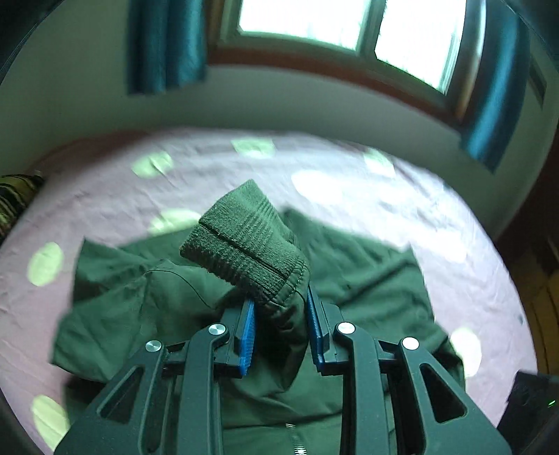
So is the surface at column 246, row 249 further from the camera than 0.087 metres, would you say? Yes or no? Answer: yes
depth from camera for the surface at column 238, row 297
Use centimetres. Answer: 10.5 centimetres
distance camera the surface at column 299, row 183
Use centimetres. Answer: 46.7 centimetres
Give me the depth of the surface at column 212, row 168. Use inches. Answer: 17.7 inches
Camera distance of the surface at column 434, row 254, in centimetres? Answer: 39.2 centimetres
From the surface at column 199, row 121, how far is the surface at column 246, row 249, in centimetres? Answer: 72.3 centimetres
